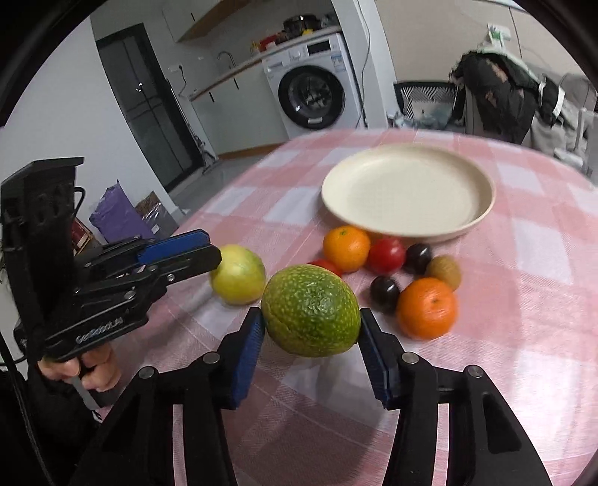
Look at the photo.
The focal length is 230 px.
Out of the green mottled citrus at pixel (x=311, y=310) and the empty cream plate at pixel (x=407, y=191), the one further from the camera is the empty cream plate.
The distance between the lens and pixel (x=163, y=175) is 1.709 m.
The distance separating the green mottled citrus at pixel (x=311, y=310) and the yellow fruit at pixel (x=238, y=275) is roughly 0.079 m.
The image puts the yellow fruit at pixel (x=238, y=275) at a depth of 0.157 m.
The distance between the lens and pixel (x=141, y=397) is 0.051 m.
